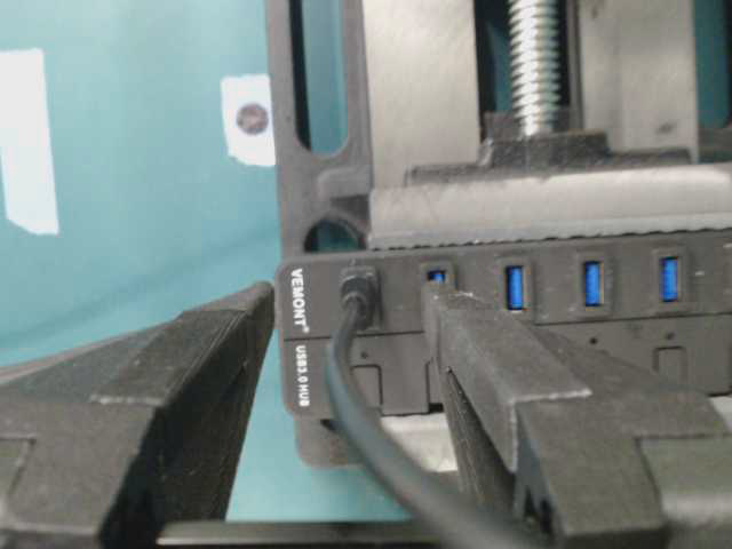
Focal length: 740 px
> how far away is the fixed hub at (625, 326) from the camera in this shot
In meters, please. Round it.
0.20 m
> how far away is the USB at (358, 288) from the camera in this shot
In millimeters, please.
193 mm
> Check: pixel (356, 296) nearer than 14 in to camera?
yes
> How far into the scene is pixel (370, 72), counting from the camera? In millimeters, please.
222 mm
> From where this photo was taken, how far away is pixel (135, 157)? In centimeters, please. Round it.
26 cm
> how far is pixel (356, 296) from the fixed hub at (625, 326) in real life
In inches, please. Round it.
3 in
